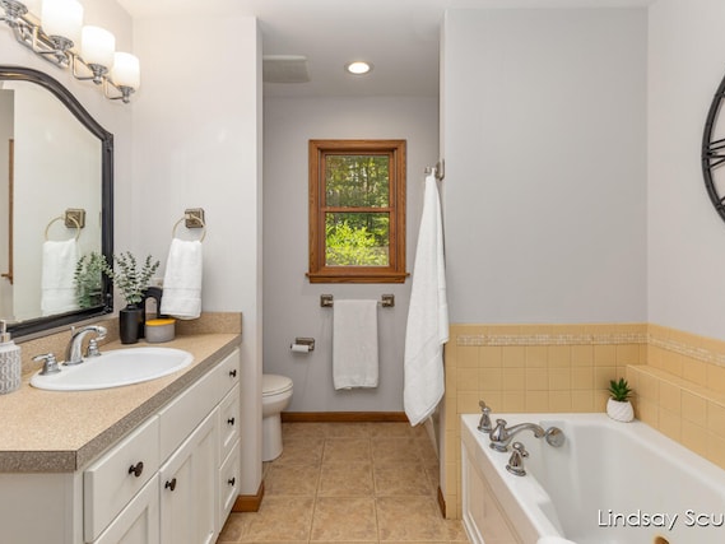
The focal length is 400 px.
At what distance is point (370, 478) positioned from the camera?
225 centimetres

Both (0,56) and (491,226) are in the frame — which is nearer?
(0,56)

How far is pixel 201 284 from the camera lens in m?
1.90

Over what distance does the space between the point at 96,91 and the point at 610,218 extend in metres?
2.41

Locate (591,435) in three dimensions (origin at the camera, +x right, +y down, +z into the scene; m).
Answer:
(1.02, 0.73, 1.81)

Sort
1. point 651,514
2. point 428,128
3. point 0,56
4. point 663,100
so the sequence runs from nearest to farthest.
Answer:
point 0,56 → point 651,514 → point 663,100 → point 428,128

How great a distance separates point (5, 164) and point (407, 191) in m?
2.27

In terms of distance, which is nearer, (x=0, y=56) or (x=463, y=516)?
(x=0, y=56)

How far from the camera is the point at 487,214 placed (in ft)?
6.30

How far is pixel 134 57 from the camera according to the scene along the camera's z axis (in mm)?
1735

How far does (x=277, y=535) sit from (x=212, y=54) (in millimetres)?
2271

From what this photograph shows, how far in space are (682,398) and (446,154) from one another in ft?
4.60

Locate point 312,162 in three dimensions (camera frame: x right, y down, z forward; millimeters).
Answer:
(-369, -809, 2954)

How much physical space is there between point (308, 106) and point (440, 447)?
2435 mm

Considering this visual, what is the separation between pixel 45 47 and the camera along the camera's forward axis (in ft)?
4.58

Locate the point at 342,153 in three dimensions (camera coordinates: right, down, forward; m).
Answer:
(-0.16, -0.89, 3.02)

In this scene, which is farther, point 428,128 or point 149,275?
point 428,128

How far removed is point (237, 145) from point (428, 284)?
114cm

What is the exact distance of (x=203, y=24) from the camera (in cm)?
195

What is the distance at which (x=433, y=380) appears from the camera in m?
1.87

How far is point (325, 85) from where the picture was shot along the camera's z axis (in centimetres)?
276

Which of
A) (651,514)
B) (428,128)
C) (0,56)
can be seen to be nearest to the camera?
(0,56)

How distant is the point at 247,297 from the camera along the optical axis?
6.41 ft
